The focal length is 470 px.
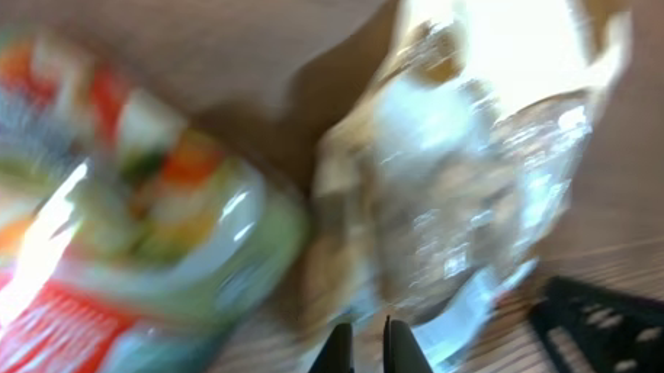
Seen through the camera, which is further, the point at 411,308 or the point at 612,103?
the point at 612,103

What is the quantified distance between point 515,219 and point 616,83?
145mm

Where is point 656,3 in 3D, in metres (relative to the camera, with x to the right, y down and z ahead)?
(0.192, -0.109, 0.260)

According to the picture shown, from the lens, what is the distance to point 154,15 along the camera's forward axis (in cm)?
12.1

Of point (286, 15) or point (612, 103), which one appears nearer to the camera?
point (286, 15)

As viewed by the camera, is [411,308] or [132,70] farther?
[411,308]

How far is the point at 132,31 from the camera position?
119 millimetres

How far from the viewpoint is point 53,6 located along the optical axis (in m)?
0.110

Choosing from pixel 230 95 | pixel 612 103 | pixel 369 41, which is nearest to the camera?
pixel 230 95

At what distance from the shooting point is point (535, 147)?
0.571 ft

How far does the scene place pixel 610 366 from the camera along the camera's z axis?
0.626 ft

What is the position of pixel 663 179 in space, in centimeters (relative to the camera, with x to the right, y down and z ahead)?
(24.3, -0.5, 32.3)

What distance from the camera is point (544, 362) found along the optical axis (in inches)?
11.04

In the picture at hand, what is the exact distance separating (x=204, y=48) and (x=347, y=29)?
0.155 feet

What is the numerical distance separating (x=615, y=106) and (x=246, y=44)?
227 mm

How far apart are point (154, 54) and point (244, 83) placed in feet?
0.082

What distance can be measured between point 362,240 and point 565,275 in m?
0.194

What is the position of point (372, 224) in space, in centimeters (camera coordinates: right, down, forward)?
(1.2, 1.1, 13.6)

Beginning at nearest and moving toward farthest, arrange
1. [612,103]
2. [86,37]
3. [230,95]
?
[86,37] → [230,95] → [612,103]

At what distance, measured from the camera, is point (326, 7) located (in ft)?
0.478

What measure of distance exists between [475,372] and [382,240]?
0.144 metres

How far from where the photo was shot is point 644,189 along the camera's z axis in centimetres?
30.7

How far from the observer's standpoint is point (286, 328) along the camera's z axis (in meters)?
0.166
